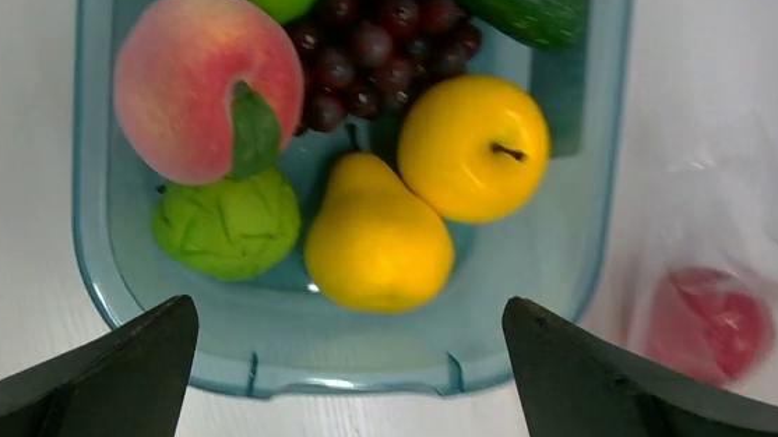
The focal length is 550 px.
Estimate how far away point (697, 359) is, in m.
0.337
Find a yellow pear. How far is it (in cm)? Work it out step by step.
Position in the image: (379, 253)
Edges: (324, 198), (428, 302)
Span in the image = sqrt((428 - 324)^2 + (302 - 198)^2) = 147 px
Physical span: about 7.6 cm
Depth = focal length * physical span / span in the image = 550 * 7.6 / 147 = 28.4 cm
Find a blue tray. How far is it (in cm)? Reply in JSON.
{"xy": [273, 337], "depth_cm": 27.1}
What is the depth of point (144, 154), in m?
0.209
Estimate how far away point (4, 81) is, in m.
0.280
